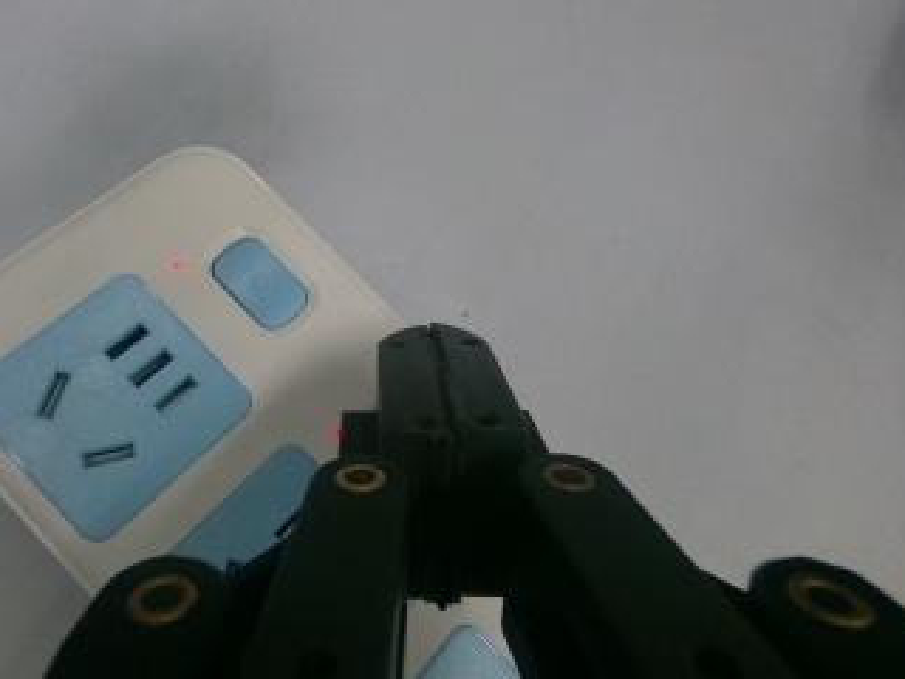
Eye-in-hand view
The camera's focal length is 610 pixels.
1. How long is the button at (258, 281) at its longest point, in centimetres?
1.9cm
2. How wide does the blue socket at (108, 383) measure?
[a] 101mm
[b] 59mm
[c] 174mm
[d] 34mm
d
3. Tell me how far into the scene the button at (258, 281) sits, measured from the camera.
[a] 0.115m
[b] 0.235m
a
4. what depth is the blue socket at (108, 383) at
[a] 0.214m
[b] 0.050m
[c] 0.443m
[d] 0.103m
d
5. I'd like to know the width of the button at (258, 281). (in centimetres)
1.2cm
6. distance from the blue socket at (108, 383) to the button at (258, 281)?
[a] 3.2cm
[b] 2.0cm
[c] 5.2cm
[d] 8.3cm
a
